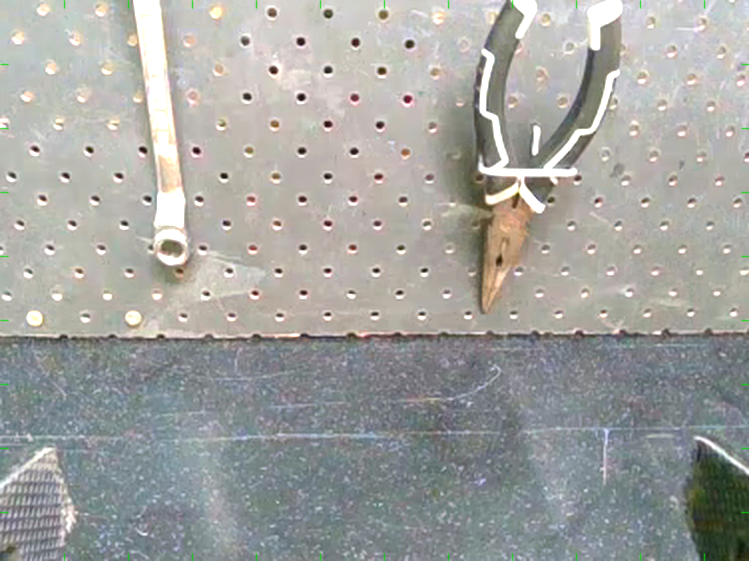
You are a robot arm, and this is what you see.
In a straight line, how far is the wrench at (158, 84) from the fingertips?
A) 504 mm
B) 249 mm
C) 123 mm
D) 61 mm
B)

